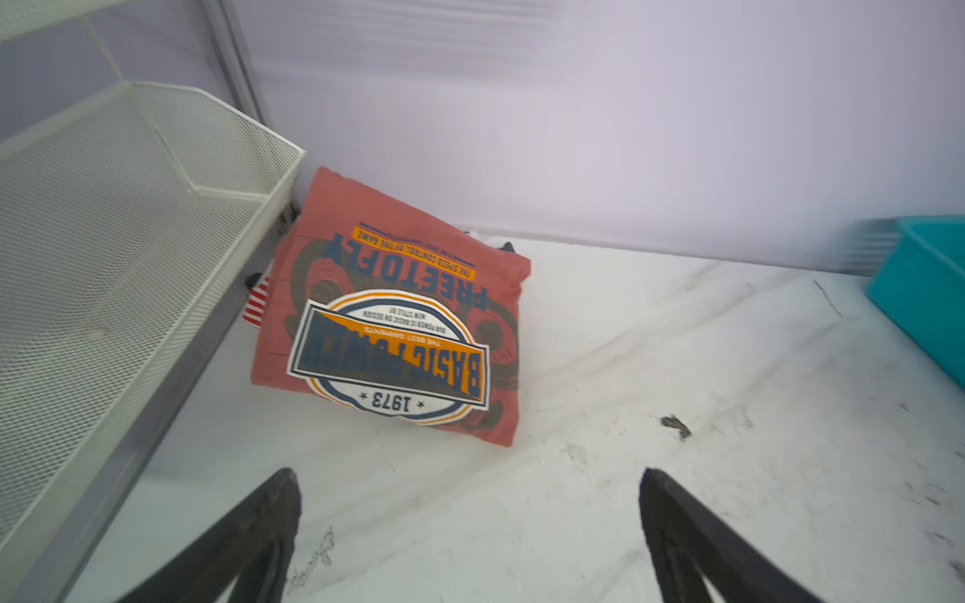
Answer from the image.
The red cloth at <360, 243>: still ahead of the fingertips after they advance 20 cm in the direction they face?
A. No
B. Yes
B. Yes
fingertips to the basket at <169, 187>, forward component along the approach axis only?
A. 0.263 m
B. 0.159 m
A. 0.263 m
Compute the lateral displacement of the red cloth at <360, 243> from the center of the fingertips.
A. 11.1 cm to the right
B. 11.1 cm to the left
B. 11.1 cm to the left
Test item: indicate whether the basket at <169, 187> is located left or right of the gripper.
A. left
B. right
A. left
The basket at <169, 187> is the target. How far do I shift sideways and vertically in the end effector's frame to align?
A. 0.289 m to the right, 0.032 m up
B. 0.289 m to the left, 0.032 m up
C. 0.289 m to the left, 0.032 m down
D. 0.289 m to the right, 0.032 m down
B. 0.289 m to the left, 0.032 m up
